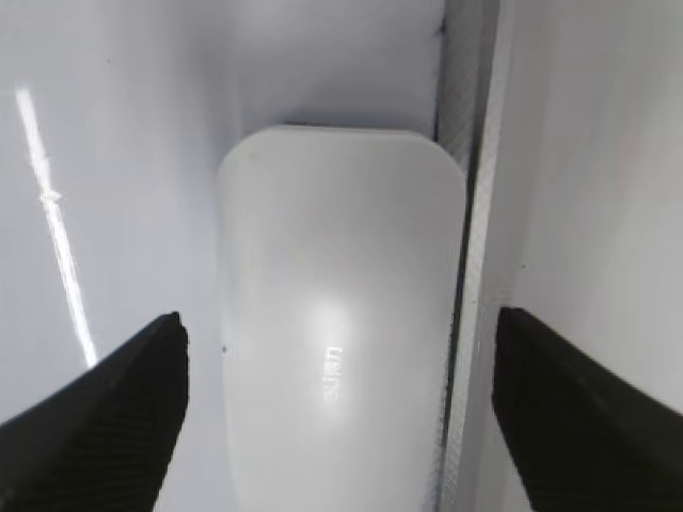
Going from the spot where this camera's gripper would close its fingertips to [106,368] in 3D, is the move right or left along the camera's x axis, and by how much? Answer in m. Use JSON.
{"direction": "left", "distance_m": 0.040}

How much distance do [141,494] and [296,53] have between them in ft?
0.38

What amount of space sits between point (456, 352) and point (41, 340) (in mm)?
155

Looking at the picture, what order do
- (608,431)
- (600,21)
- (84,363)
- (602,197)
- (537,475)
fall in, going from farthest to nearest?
(84,363), (602,197), (600,21), (537,475), (608,431)

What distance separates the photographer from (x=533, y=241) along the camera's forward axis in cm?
17.3

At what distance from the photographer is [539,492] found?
9.9 centimetres

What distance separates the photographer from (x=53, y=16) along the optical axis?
0.493 feet

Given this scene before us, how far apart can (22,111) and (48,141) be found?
0.01 metres

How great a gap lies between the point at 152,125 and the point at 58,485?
0.12 m

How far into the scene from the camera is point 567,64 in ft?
0.49

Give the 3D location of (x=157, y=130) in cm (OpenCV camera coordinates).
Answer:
(-5.8, -3.3, 16.2)

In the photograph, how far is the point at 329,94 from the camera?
0.15m

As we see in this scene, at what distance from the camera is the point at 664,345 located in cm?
18.6

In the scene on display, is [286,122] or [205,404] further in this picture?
[205,404]

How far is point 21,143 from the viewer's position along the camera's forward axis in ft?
0.55

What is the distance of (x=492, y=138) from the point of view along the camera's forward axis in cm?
16.0

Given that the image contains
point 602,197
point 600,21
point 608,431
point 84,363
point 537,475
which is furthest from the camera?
point 84,363

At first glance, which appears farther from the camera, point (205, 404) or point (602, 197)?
point (205, 404)

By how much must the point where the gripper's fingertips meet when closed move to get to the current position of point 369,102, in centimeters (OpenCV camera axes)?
(0.9, -6.5, 3.3)

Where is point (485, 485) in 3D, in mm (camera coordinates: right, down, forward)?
(58, 103, 219)

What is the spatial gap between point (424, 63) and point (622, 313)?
11.1 cm

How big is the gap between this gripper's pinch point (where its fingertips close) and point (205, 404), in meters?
0.11

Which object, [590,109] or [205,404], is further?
[205,404]

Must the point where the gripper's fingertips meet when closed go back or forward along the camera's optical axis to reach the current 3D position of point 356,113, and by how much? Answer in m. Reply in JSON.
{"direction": "forward", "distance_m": 0.035}

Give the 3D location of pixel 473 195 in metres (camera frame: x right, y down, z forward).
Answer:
(0.041, -0.013, 0.168)

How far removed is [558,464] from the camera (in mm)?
90

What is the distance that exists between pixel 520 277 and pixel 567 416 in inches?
3.79
